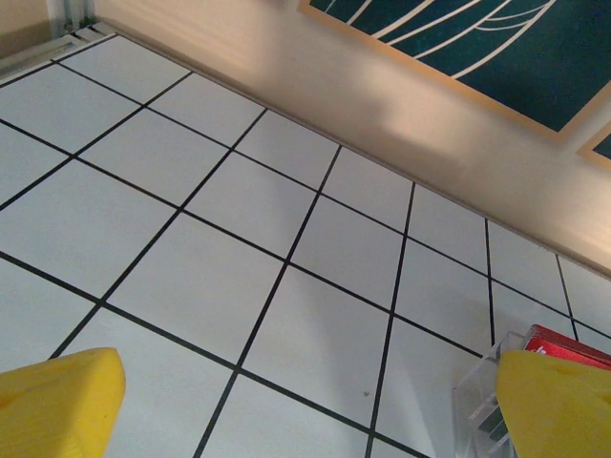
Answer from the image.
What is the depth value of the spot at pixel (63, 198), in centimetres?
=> The depth of the spot at pixel (63, 198) is 28.5 cm.
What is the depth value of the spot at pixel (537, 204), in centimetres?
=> The depth of the spot at pixel (537, 204) is 47.0 cm.
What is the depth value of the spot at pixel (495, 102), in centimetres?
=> The depth of the spot at pixel (495, 102) is 41.1 cm.
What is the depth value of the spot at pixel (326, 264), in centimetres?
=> The depth of the spot at pixel (326, 264) is 33.1 cm.
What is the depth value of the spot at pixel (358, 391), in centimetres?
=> The depth of the spot at pixel (358, 391) is 26.7 cm.
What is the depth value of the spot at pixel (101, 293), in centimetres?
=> The depth of the spot at pixel (101, 293) is 25.0 cm.
